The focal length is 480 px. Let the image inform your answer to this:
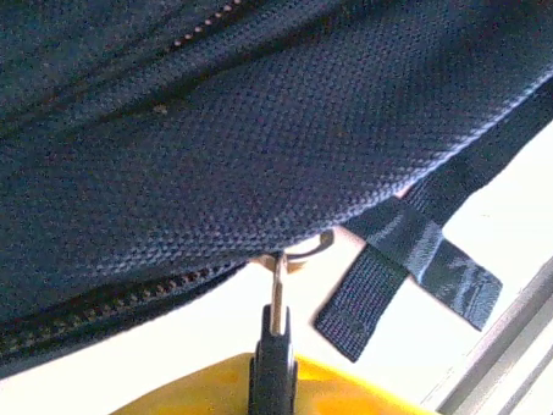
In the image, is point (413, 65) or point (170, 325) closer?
point (413, 65)

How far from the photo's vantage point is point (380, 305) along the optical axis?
195 millimetres

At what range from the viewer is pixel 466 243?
216 mm

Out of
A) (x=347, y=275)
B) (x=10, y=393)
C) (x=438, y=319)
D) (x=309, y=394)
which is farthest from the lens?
(x=438, y=319)

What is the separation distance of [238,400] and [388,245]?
132 mm

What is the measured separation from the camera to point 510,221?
0.229 meters

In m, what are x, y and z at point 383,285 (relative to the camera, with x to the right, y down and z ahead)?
(0.043, 0.031, 0.195)

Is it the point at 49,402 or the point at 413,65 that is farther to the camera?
the point at 49,402

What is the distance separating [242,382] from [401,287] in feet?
0.437

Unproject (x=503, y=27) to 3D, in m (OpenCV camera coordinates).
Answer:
(0.039, -0.031, 0.084)

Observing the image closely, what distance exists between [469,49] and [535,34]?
0.011 m

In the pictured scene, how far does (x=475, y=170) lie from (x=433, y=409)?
4.16 inches

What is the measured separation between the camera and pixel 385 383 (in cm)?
19.8

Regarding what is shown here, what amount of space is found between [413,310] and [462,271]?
0.101ft

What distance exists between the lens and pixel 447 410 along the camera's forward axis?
213 millimetres

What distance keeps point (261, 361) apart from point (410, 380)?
154 mm

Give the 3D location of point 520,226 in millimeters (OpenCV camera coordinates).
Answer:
(117, 9, 233)

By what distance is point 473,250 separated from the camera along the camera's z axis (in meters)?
0.218

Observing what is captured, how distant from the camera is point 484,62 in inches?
3.19

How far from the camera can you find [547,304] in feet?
0.801

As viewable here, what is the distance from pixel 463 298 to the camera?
0.705ft

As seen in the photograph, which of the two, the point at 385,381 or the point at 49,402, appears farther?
the point at 385,381

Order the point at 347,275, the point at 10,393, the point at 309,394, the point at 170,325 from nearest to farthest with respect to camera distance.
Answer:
the point at 309,394
the point at 10,393
the point at 170,325
the point at 347,275
